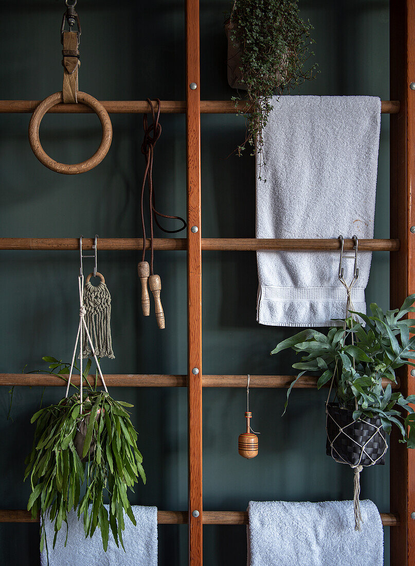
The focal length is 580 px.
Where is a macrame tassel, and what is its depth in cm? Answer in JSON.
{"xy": [97, 318], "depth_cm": 163.3}
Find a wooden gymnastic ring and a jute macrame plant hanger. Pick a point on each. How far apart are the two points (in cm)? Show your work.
Wooden gymnastic ring: pixel (75, 165), depth ≈ 157.5 cm
Jute macrame plant hanger: pixel (346, 428), depth ≈ 154.1 cm
Gap in the image plane ≈ 101.8 cm
Depth gap = 157.5 − 154.1 = 3.4 cm
Total distance = √(gap in the image plane² + depth gap²) = √(101.8² + 3.4²) = 101.9 cm
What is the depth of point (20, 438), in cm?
178.6
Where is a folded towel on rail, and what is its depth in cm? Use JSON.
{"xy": [316, 203], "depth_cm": 169.9}
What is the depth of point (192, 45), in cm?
159.8
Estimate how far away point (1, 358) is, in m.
1.788
